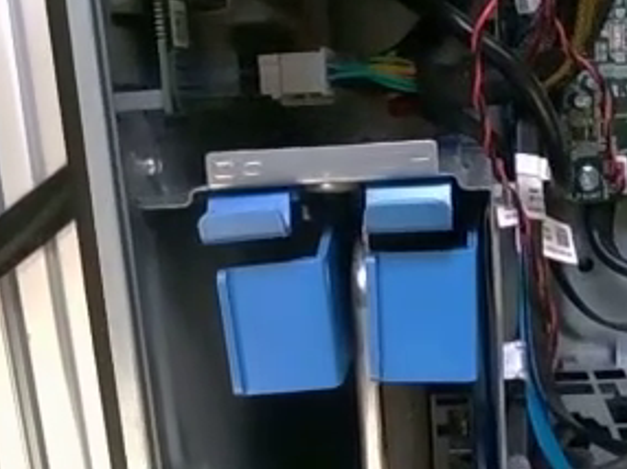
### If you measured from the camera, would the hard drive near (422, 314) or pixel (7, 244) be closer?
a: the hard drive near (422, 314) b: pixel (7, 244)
a

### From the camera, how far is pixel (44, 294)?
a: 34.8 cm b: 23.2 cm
a

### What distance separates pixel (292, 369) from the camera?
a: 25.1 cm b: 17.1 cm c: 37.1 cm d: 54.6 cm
b

